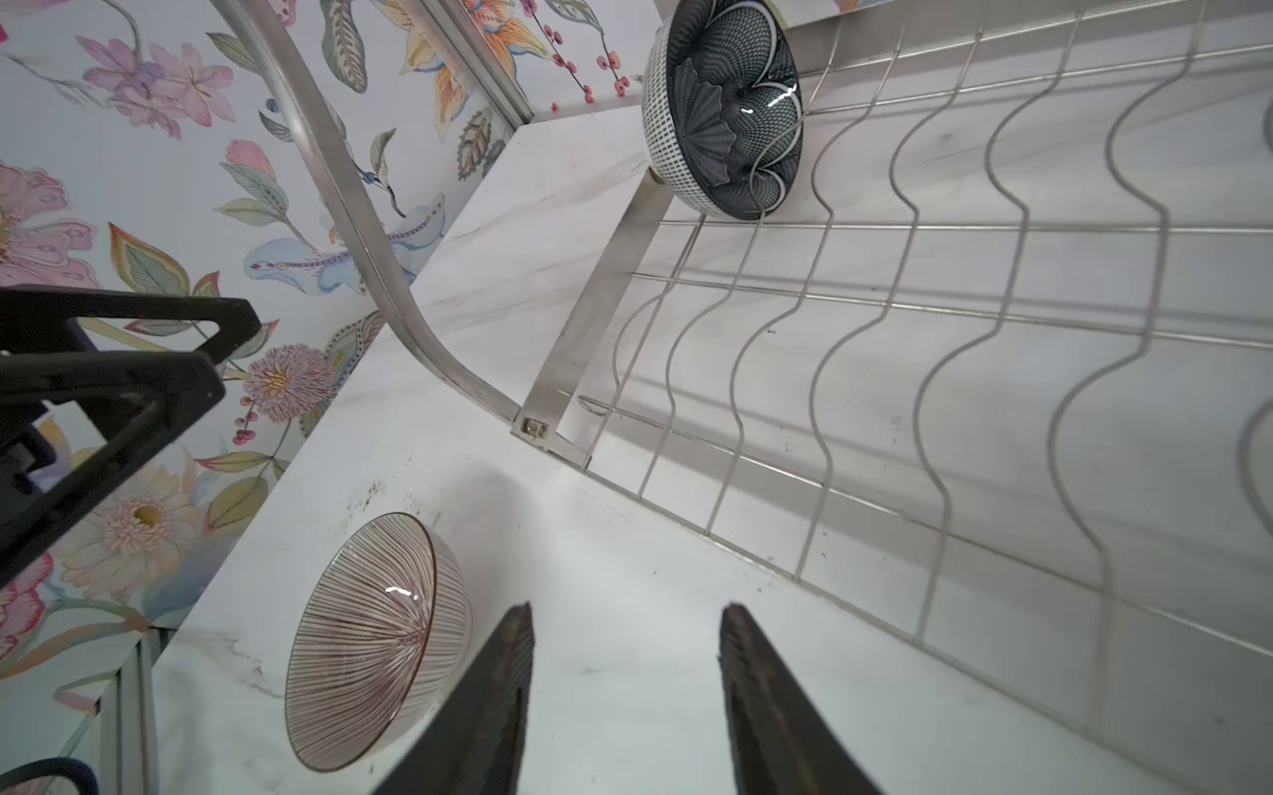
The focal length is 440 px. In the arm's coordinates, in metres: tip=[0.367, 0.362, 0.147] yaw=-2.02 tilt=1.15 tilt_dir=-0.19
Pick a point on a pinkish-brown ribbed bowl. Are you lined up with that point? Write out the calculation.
Pinkish-brown ribbed bowl: pixel (382, 636)
Spot straight below the gripper: (767, 668)
Gap right in the image ~ -0.234 m
Gap up in the image ~ 0.023 m
Image right, in the arm's axes = (cos(yaw), sin(yaw)) = (cos(-2.02), sin(-2.02)) = (-0.434, -0.901)
Image up, in the arm's axes = (-sin(yaw), cos(yaw)) = (0.901, -0.434)
Move = gap right * image right + gap up * image up = -0.234 * (-0.434, -0.901) + 0.023 * (0.901, -0.434) = (0.122, 0.201) m
Goal = tip + move = (0.367, 0.362) + (0.122, 0.201) = (0.489, 0.563) m
Length of the move = sqrt(0.122**2 + 0.201**2) = 0.235 m
Lined up (within 0.02 m)? 0.235 >= 0.02, so no
